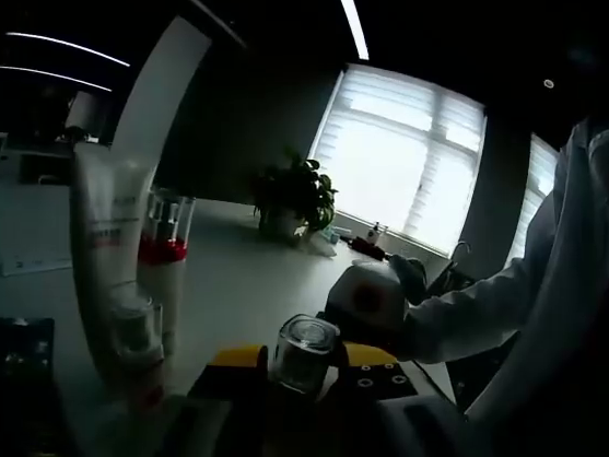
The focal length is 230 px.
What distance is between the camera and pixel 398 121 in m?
2.142

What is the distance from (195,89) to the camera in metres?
2.326

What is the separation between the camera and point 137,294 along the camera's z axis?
0.095m

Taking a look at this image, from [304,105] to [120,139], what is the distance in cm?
213.1

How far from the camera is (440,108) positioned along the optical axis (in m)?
1.954

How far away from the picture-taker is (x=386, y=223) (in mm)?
2216

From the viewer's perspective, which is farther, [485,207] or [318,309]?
[485,207]

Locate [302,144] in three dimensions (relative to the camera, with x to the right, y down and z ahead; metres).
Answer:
(-0.024, -0.927, 2.437)

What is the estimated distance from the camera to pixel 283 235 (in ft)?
2.883

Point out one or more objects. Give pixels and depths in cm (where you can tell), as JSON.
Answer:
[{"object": "white worktop", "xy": [241, 278], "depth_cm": 43.6}, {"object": "wide window", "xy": [402, 157]}]

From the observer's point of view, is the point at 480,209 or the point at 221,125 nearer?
the point at 480,209

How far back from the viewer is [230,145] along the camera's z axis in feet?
8.909

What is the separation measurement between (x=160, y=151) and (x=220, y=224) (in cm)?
229.3

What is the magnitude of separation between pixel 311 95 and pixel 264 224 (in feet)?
7.188

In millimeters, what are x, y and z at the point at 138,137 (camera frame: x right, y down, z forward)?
(-1865, -1057, 1950)

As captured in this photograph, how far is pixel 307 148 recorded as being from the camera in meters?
2.416

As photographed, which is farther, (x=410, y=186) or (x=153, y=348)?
(x=410, y=186)

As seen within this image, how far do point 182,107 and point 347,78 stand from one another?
80.55 inches
